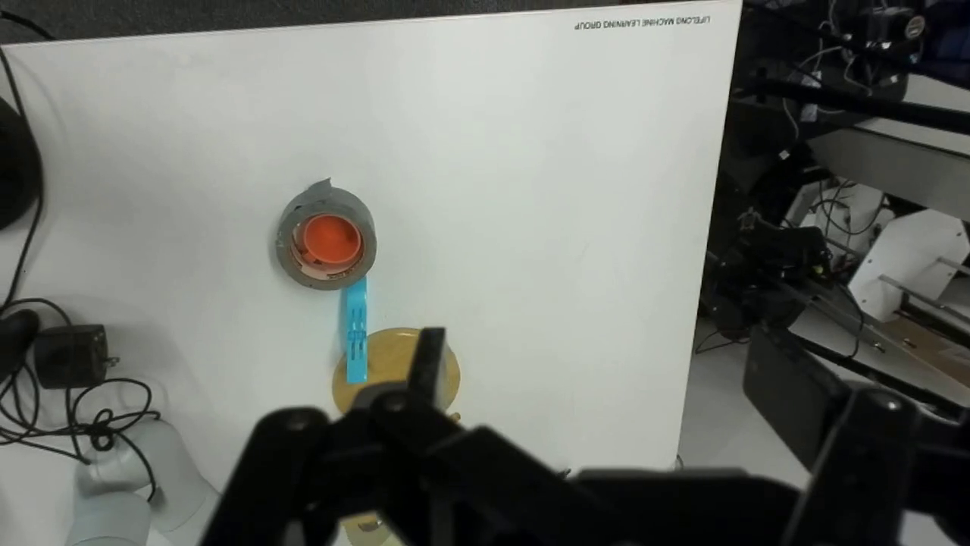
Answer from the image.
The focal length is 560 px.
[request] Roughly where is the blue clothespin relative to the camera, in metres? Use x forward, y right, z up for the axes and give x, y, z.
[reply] (0.628, -0.149, -0.021)
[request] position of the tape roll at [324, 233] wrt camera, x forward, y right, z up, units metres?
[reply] (0.595, -0.173, 0.043)
